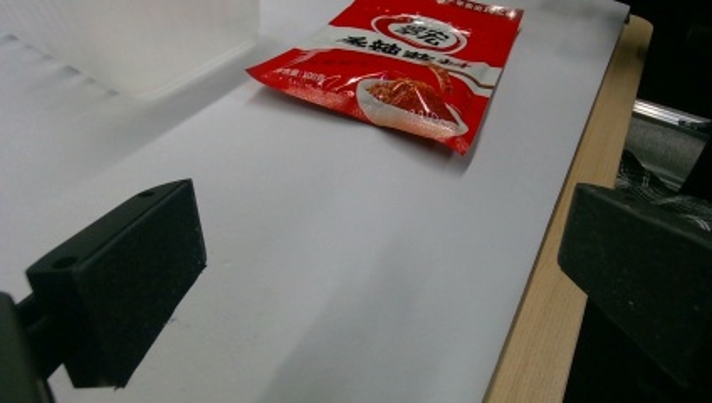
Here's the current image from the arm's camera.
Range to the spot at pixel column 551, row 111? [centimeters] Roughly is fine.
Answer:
27 cm
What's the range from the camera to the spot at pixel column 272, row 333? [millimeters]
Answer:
150 mm
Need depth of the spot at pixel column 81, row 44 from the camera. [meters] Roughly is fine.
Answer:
0.22 m
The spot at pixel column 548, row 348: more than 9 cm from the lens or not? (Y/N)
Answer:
Y
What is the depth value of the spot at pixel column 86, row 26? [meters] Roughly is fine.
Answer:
0.20 m
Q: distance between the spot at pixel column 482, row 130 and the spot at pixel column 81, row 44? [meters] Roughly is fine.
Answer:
0.26 m
